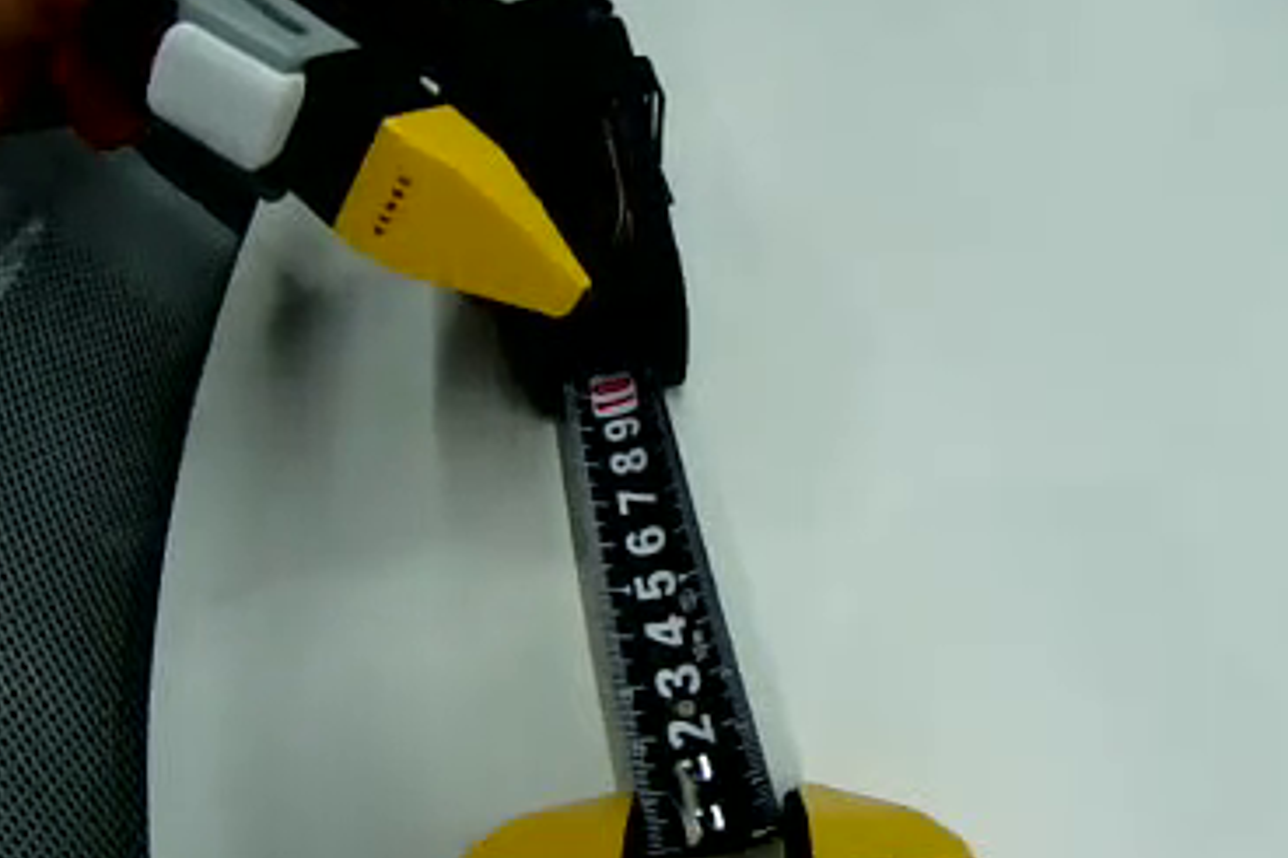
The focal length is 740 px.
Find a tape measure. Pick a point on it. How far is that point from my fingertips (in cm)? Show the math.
Where the fingertips would meet: pixel (745, 787), depth: about 12.5 cm
Tape measure: pixel (684, 726), depth: about 12.3 cm
Ahead = object depth - fingertip depth = 12.3 - 12.5 = -0.2 cm
Right of the fingertips: about -1.1 cm
Down from the fingertips: about -1.3 cm
Total distance = sqrt(ahead^2 + right^2 + down^2) = sqrt((-0.2)^2 + (-1.1)^2 + (-1.3)^2) = 1.7 cm
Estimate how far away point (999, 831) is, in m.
0.12
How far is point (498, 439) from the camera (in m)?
0.18
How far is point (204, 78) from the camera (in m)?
0.10
